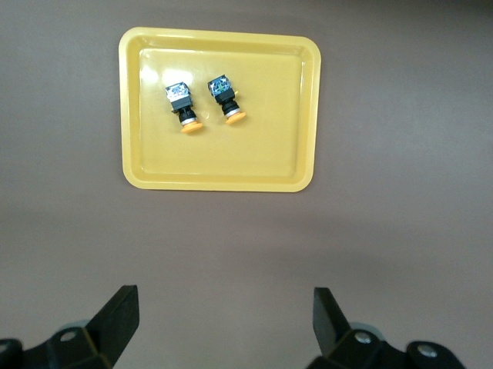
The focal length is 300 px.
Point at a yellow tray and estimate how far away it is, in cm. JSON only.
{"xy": [293, 154], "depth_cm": 55.5}
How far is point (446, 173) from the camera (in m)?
0.580
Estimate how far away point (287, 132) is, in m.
0.548
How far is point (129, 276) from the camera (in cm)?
57.1
